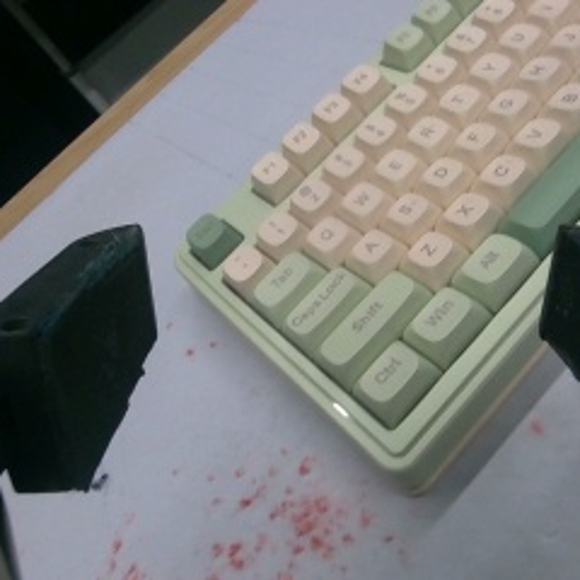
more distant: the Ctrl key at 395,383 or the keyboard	the keyboard
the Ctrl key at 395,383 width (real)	22 millimetres
